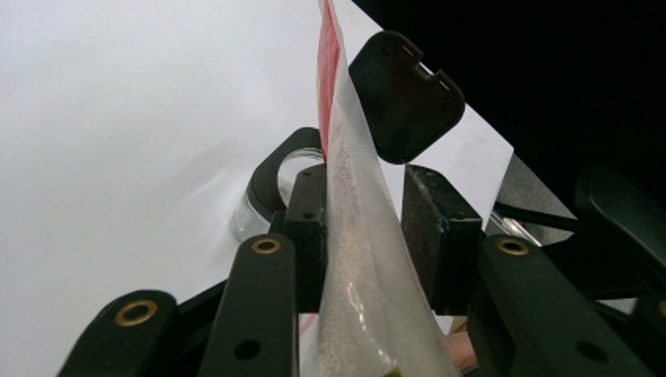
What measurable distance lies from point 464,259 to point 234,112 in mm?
277

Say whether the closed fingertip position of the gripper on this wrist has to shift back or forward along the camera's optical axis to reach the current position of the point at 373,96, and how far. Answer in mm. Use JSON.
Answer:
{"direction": "forward", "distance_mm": 100}

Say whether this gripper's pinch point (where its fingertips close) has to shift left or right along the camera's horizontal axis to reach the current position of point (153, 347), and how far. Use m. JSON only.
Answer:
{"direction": "left", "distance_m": 0.037}

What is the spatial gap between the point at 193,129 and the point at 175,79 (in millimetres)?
52

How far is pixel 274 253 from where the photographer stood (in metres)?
0.073

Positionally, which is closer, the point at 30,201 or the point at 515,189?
the point at 30,201

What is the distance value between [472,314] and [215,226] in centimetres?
22.5

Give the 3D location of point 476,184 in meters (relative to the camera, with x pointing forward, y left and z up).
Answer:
(0.410, -0.173, 0.005)

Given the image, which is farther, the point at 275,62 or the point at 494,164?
the point at 494,164

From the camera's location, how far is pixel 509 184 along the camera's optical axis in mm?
1401

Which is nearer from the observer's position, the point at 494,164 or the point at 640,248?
the point at 640,248

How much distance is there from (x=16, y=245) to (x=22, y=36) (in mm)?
164

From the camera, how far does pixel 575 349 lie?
50 millimetres

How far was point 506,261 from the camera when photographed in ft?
0.228

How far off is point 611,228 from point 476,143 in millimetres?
167

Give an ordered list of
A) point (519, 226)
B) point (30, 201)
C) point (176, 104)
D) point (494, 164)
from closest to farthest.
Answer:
1. point (30, 201)
2. point (176, 104)
3. point (494, 164)
4. point (519, 226)

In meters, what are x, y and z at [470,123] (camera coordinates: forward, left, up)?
(0.447, -0.180, 0.086)

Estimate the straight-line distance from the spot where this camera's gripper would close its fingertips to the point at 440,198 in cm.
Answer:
3.0

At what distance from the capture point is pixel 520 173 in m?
1.447

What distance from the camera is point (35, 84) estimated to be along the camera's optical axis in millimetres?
250

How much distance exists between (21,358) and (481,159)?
0.454m

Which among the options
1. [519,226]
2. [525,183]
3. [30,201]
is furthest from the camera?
[525,183]

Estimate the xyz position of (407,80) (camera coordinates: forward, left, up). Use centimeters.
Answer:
(19.9, -4.3, 6.3)

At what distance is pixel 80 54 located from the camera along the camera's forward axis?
10.74 inches

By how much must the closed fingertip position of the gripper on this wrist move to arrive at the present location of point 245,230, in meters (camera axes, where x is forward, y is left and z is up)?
(0.148, 0.076, -0.030)

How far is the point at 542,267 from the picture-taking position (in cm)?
6.8

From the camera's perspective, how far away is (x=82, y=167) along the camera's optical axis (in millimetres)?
242
